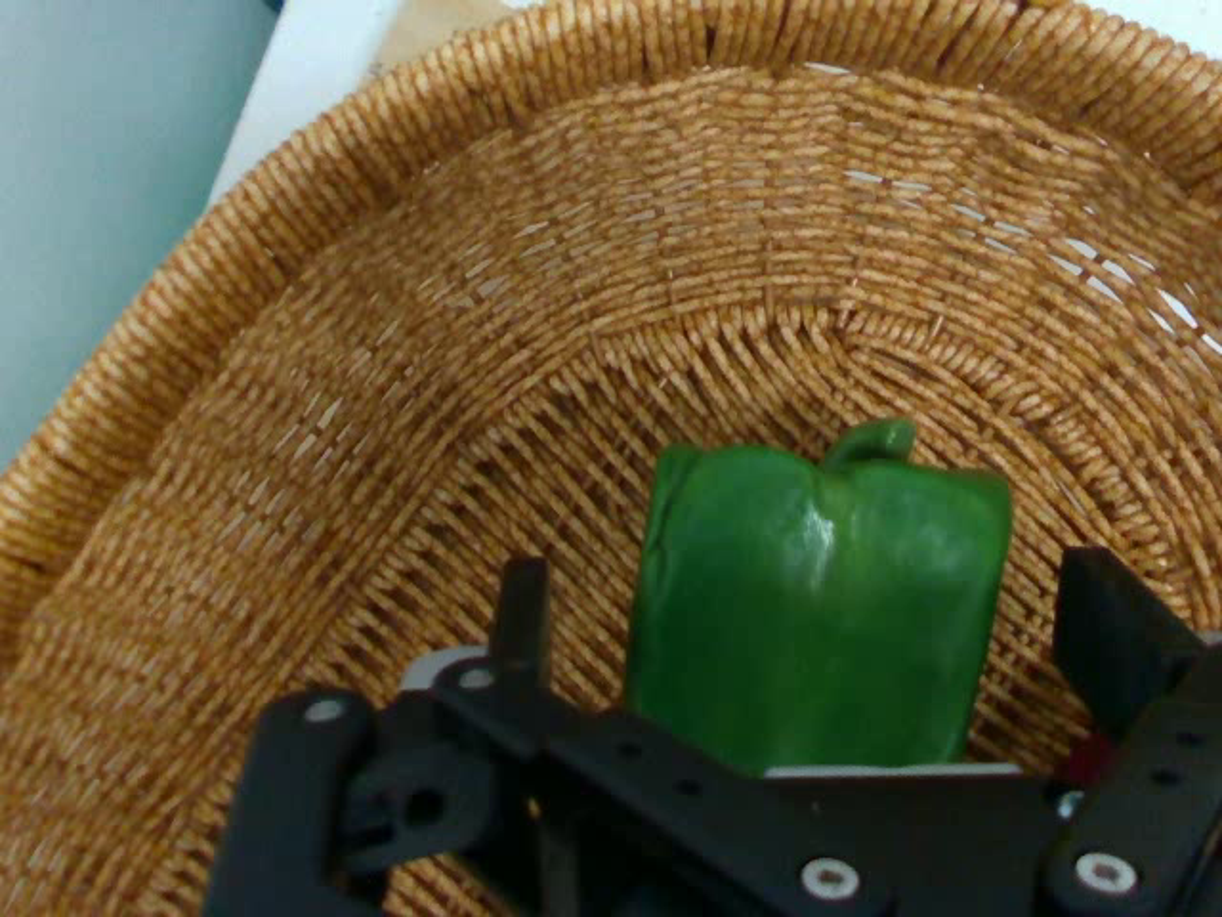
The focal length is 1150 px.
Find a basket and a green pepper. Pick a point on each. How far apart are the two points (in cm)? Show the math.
Basket: pixel (380, 381), depth ≈ 24.5 cm
Green pepper: pixel (821, 602), depth ≈ 18.4 cm
Gap in the image plane ≈ 9.1 cm
Depth gap = 24.5 - 18.4 = 6.1 cm
Total distance = √(gap in the image plane² + depth gap²) = √(9.1² + 6.1²) = 11.0 cm
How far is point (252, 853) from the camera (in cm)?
10.5
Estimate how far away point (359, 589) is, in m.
0.260
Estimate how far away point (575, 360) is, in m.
0.256
